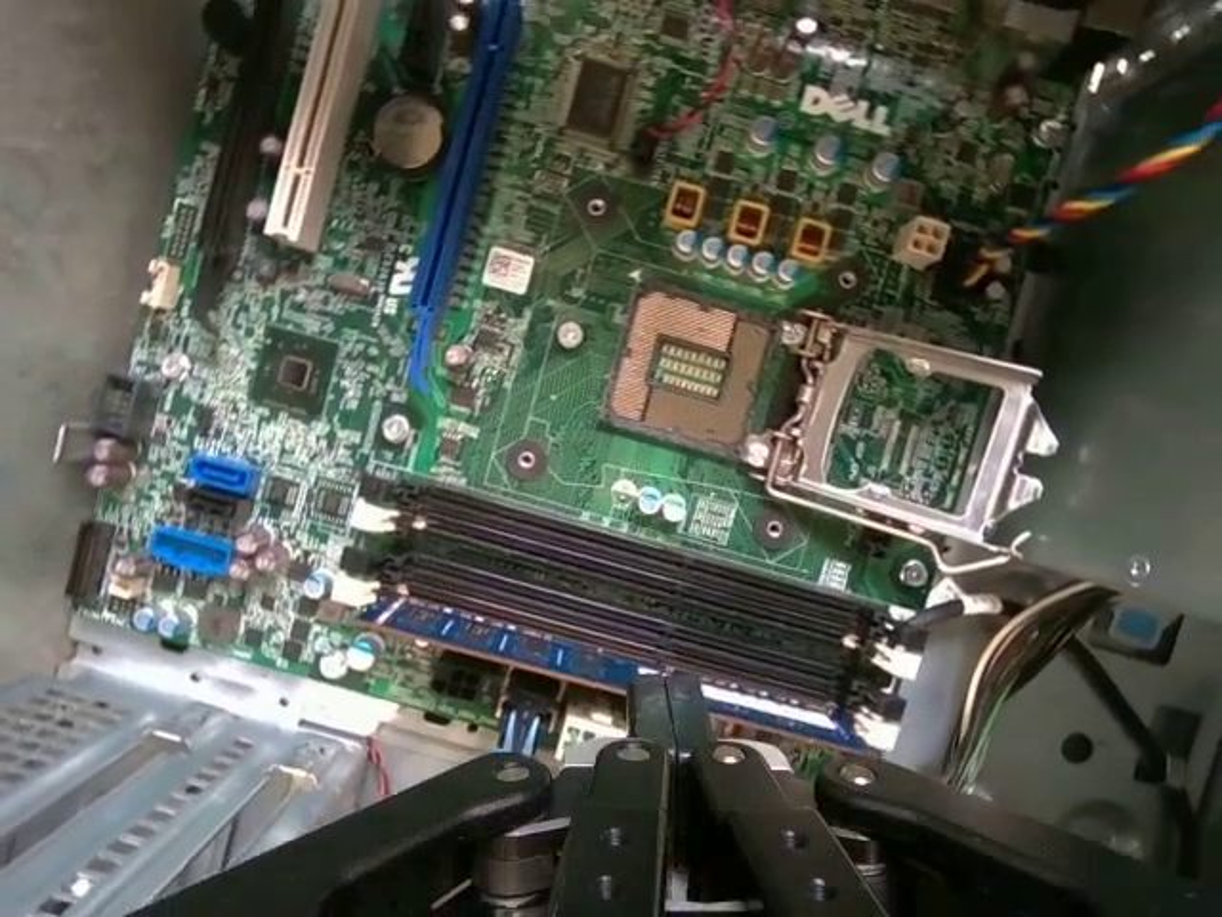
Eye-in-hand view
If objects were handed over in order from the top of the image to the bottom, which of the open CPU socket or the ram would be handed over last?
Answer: the ram
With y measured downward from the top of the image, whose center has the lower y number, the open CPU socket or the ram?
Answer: the open CPU socket
